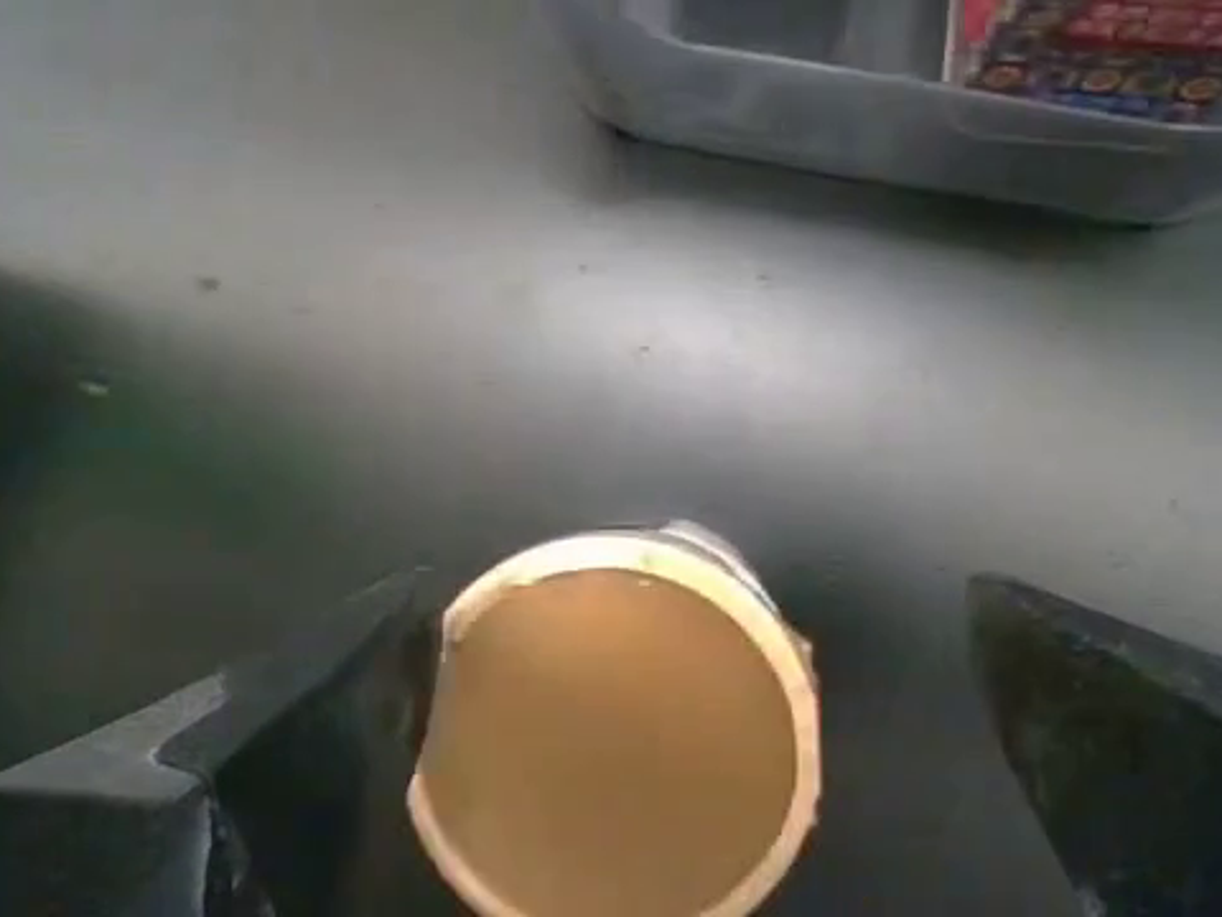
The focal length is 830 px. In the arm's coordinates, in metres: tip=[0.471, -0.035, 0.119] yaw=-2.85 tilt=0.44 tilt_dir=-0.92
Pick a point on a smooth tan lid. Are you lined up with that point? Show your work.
Smooth tan lid: at (614, 785)
Where the gripper would land: (710, 608)
Offset right in the image ≈ -0.012 m
Offset up in the image ≈ -0.023 m
Image right, in the arm's axes = (cos(yaw), sin(yaw)) = (cos(-2.85), sin(-2.85)) = (-0.958, -0.287)
Image up, in the arm's axes = (-sin(yaw), cos(yaw)) = (0.287, -0.958)
Move = offset right × image right + offset up × image up = -0.012 × (-0.958, -0.287) + (-0.023) × (0.287, -0.958) = (0.005, 0.025) m
Goal = tip + move = (0.471, -0.035) + (0.005, 0.025) = (0.476, -0.010) m
Length of the move = √(0.005² + 0.025²) = 0.025 m
Lined up (within 0.02 m)? 0.025 ≥ 0.02, so no
